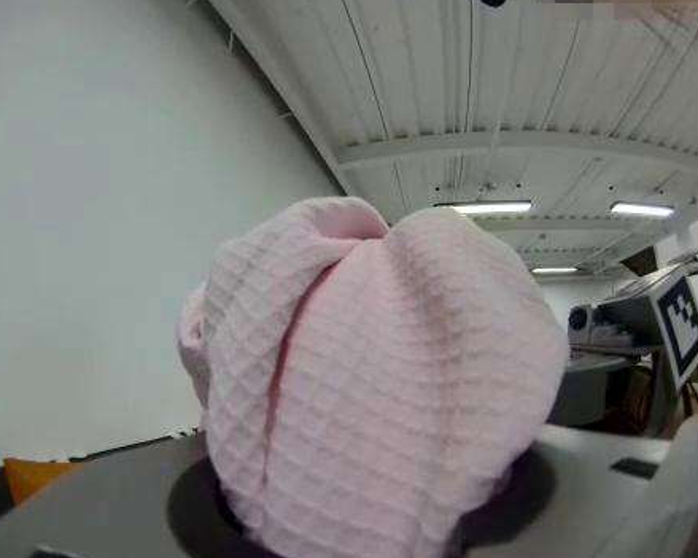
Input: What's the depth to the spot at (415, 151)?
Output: ~212.5 cm
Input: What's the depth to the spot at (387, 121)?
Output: ~202.6 cm
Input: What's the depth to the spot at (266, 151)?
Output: ~170.5 cm
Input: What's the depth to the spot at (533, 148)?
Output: ~178.9 cm
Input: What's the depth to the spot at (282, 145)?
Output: ~191.7 cm
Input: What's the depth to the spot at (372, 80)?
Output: ~161.3 cm
